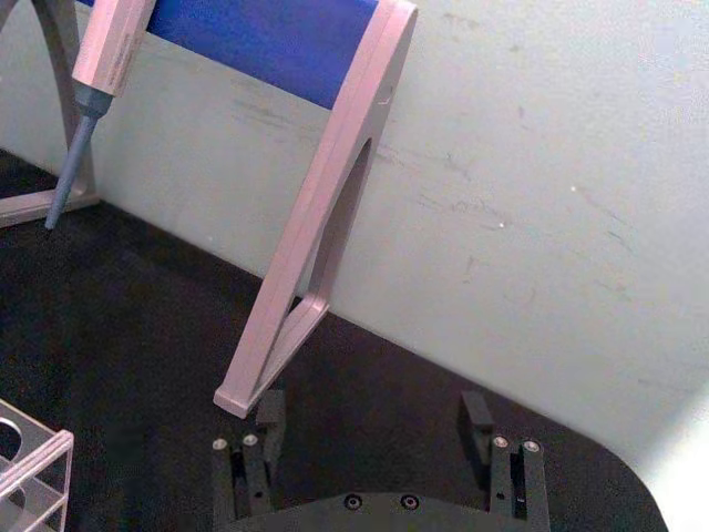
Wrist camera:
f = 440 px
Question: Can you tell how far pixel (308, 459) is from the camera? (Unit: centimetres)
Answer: 29.1

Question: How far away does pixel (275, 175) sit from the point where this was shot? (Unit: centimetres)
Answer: 42.7

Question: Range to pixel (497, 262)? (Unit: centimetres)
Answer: 39.5

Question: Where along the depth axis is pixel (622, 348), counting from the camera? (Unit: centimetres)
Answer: 39.2

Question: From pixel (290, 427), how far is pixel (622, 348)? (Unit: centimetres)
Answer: 30.2

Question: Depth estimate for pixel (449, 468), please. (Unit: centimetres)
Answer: 32.6

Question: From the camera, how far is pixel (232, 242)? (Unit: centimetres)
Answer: 46.8

